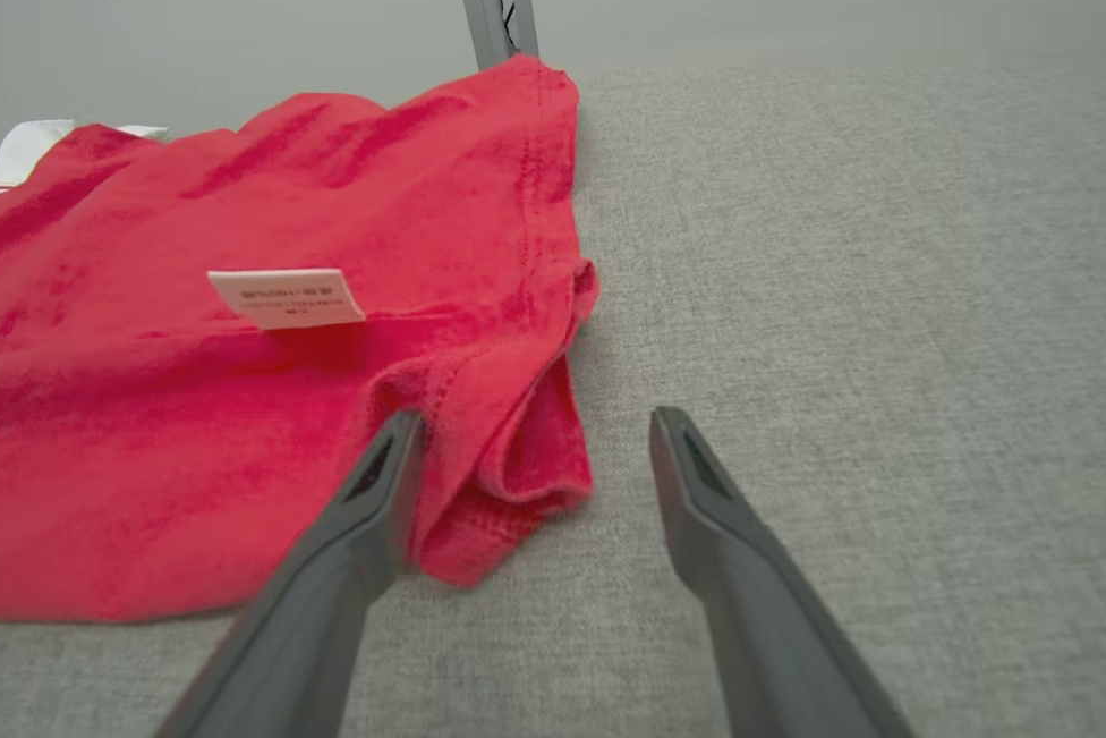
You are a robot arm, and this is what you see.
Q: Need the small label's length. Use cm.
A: 2.9
